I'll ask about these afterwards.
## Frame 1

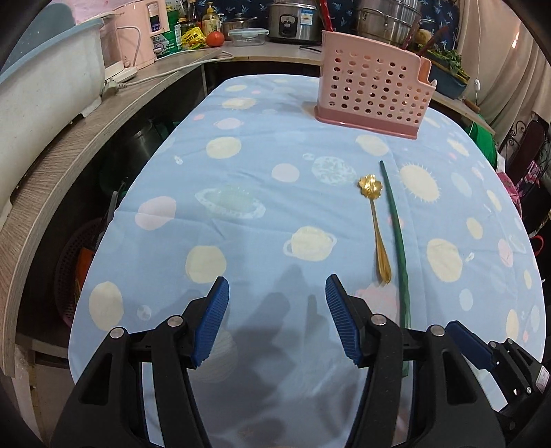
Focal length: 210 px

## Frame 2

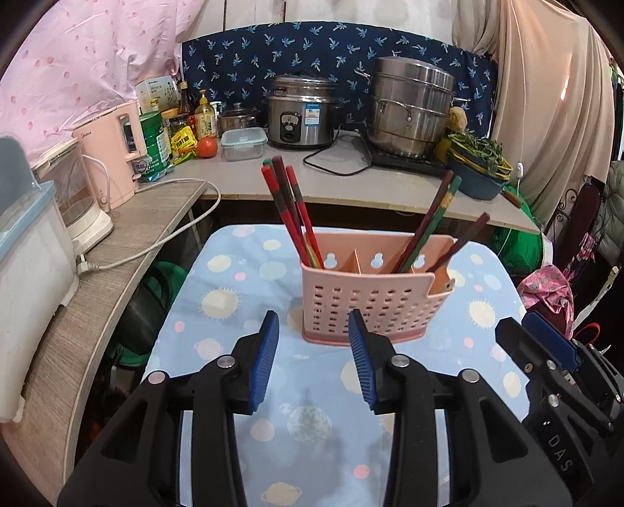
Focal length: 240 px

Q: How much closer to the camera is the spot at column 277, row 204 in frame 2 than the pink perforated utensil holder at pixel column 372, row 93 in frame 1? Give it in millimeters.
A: 60 millimetres
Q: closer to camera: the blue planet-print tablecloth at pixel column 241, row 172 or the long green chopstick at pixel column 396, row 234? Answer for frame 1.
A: the long green chopstick
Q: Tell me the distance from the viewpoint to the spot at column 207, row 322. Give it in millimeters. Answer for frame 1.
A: ~80 millimetres
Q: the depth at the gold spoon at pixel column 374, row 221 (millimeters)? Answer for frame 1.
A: ~191 millimetres
